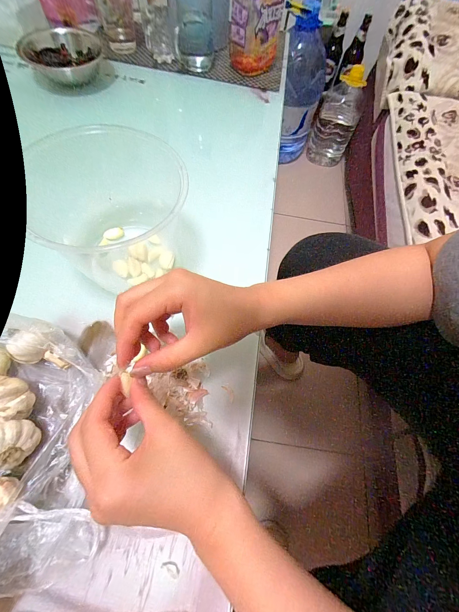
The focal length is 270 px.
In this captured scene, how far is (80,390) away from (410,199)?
2.415 feet

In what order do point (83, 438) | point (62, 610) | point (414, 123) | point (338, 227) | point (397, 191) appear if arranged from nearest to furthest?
point (83, 438), point (62, 610), point (397, 191), point (414, 123), point (338, 227)

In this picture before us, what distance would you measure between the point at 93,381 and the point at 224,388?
14.5 cm

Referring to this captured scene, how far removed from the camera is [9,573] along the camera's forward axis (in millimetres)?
209

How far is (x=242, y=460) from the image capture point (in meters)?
0.28

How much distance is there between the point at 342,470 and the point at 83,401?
67.1cm

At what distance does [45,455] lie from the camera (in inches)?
10.05

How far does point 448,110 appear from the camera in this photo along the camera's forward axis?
737 millimetres

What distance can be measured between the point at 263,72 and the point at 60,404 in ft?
2.46

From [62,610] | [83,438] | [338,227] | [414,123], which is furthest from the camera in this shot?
[338,227]

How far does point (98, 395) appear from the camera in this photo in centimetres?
19.0

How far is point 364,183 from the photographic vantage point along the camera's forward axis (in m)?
1.02

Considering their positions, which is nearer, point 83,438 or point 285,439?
point 83,438

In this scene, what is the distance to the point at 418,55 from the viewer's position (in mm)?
743

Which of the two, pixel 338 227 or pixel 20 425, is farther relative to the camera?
pixel 338 227

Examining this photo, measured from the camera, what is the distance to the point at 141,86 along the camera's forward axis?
0.57m

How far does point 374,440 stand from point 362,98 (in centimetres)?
117.8

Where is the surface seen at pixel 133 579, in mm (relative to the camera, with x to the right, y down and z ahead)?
(-85, 241, 233)

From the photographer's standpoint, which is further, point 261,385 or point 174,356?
point 261,385

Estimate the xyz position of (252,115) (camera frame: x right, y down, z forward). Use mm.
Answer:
(54, -453, 630)

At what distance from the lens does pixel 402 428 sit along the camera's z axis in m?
0.68

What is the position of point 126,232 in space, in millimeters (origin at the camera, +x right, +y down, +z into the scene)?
(-151, -109, 390)

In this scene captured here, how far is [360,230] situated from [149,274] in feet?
3.32
